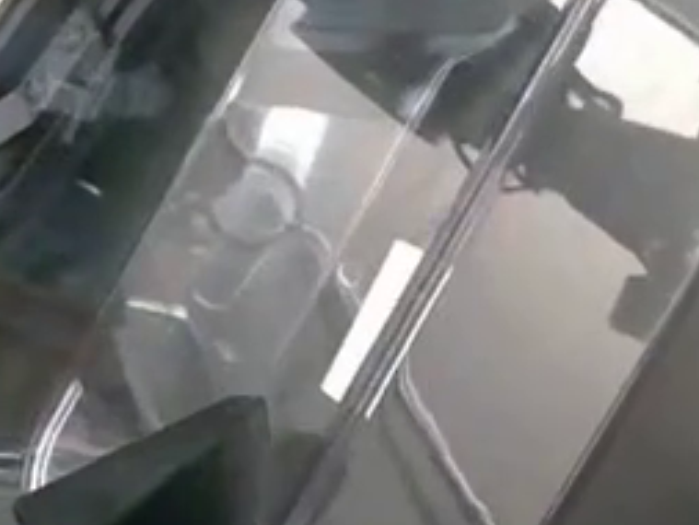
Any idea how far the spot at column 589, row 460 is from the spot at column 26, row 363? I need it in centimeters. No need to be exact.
19 centimeters.
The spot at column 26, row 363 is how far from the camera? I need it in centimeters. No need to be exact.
30 centimeters.
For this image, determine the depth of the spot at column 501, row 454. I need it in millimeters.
178 millimeters.
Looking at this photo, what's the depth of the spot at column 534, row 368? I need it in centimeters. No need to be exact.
18 centimeters.
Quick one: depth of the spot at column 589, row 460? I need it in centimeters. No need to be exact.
17 centimeters.
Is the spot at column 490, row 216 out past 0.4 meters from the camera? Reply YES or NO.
NO.
